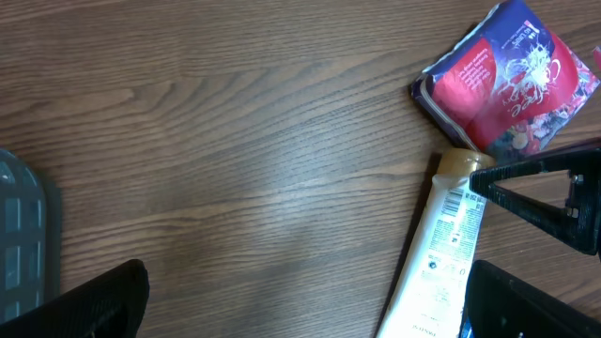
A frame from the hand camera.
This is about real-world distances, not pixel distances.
[request] How distant is the point at (254,261) from the point at (485,90)?
[reply] about 261mm
[request] How distant is the point at (398,231) from the point at (125,279)?
[reply] about 269mm
[request] How distant is the point at (557,276) from the point at (543,223)?
[reply] about 189mm
[request] What's the z-distance of the point at (557,276) from the camera?
[reply] about 324mm
